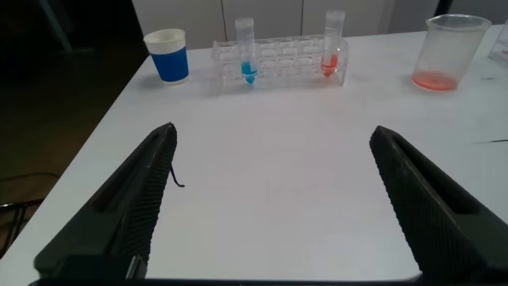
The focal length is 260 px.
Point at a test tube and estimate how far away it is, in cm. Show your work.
Pixel: (244, 23)
Endpoints: (244, 18), (248, 83)
Apparent size = √((248 - 244)² + (83 - 18)²) = 65 px
Physical size ≈ 10.8 cm
Depth = focal length × physical size / apparent size = 260 × 10.8 / 65 = 43.2 cm
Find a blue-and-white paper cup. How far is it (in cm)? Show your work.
Pixel: (164, 40)
Endpoints: (163, 29), (169, 83)
Apparent size = √((169 - 163)² + (83 - 29)²) = 54 px
Physical size ≈ 10.9 cm
Depth = focal length × physical size / apparent size = 260 × 10.9 / 54 = 52.5 cm
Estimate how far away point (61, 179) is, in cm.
34.6
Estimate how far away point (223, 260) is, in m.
0.247
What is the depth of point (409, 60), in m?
0.533
